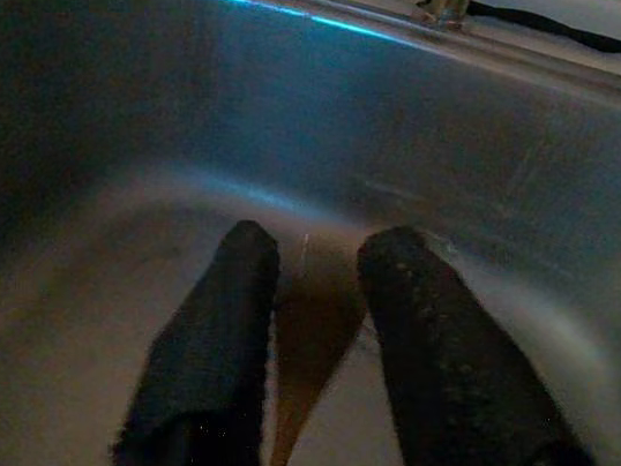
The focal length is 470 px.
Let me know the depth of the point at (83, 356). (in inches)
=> approximately 11.2 in
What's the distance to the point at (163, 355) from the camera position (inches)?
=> approximately 2.5 in
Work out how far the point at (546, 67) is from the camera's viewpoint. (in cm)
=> approximately 31.0 cm
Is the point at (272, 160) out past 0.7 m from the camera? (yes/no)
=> no
